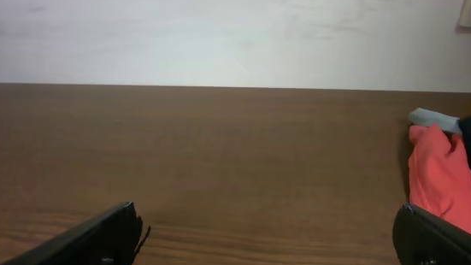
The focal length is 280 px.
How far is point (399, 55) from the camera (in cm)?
57.8
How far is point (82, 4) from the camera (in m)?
0.576
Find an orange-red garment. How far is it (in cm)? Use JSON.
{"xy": [448, 193], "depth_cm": 30.3}
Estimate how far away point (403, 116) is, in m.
0.507
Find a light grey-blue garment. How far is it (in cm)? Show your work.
Pixel: (425, 117)
Endpoints: (410, 114), (458, 126)
Size in pixels = √((458 − 410)² + (126 − 114)²) = 49 px
True size ≈ 7.6 cm
Distance = focal length × true size / size in pixels = 280 × 7.6 / 49 = 43.4 cm
